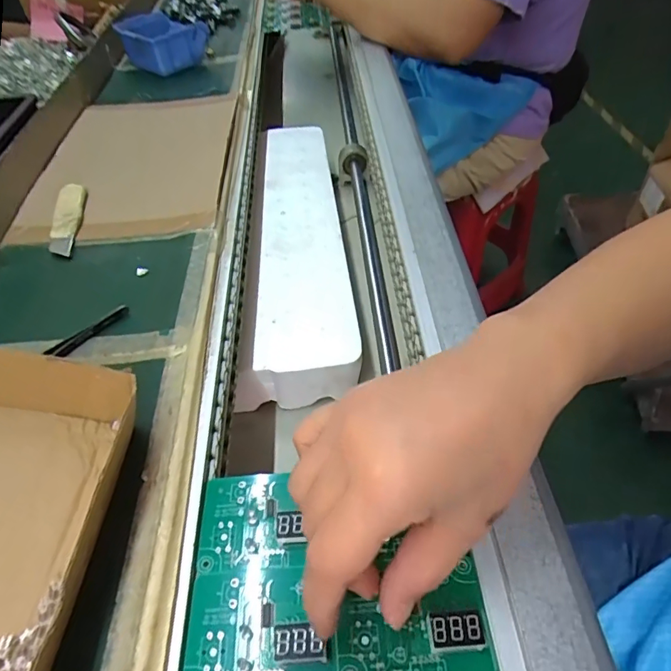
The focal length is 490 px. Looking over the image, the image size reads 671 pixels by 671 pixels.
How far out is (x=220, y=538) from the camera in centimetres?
25.7

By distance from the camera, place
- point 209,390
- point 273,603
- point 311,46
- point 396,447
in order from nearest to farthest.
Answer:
point 396,447 < point 273,603 < point 209,390 < point 311,46

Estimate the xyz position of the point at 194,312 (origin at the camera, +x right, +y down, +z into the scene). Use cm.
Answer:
(-10.2, -1.7, 35.3)

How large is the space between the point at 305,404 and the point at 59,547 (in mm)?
222

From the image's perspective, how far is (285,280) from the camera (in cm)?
47.3

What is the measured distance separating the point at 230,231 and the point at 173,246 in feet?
0.171

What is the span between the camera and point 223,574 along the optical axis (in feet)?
0.800

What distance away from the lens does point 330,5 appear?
84.8 centimetres

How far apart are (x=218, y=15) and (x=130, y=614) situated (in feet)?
3.197

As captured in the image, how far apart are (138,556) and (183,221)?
287 mm

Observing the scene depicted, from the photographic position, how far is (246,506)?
0.267 meters

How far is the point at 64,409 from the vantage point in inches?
11.09

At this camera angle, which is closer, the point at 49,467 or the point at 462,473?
the point at 462,473

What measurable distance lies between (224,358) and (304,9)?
0.840 m

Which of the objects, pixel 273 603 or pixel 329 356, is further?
pixel 329 356

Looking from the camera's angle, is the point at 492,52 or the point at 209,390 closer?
the point at 209,390

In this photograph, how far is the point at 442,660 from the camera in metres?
0.215

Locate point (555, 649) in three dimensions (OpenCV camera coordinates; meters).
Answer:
(0.094, 0.133, 0.207)

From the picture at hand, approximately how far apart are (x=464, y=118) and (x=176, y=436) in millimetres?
765

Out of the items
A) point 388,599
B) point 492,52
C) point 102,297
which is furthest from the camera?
point 492,52

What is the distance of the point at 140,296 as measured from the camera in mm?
372

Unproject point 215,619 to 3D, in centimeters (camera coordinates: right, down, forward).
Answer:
(-5.7, 13.5, 23.1)

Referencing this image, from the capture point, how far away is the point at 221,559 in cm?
24.9
